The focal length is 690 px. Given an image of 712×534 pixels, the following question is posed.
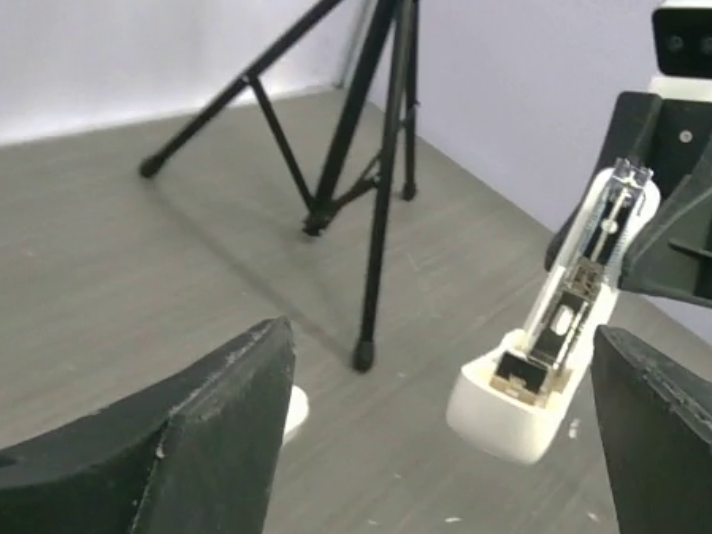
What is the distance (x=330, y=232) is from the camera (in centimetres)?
72.6

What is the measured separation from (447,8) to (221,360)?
0.869 meters

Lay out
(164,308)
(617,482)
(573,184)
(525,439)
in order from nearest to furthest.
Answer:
(617,482)
(525,439)
(164,308)
(573,184)

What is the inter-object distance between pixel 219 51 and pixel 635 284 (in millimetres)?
674

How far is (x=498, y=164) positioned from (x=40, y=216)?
0.559 meters

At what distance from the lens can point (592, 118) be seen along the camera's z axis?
2.688ft

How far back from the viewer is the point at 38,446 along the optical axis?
0.285ft

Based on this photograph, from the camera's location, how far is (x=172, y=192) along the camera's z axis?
0.700 meters

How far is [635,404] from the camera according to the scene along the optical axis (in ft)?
0.354

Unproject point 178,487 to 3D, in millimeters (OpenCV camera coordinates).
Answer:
(-22, 28, 92)

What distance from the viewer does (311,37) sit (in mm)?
942

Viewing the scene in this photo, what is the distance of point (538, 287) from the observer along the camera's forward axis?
0.758 meters

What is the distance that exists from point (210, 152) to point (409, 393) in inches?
14.41

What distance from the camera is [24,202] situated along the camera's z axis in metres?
0.630

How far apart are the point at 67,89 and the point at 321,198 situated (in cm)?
27.9

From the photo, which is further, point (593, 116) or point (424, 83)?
point (424, 83)

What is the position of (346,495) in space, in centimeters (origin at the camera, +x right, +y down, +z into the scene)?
(-0.5, 16.0, 48.9)

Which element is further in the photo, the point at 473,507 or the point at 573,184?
the point at 573,184

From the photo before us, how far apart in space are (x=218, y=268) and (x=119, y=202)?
0.384ft

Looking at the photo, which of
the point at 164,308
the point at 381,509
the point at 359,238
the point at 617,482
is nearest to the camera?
the point at 617,482

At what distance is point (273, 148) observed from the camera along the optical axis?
2.680ft

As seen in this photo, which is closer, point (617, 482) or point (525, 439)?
point (617, 482)

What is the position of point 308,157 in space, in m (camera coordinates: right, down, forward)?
(-0.054, -0.131, 0.829)
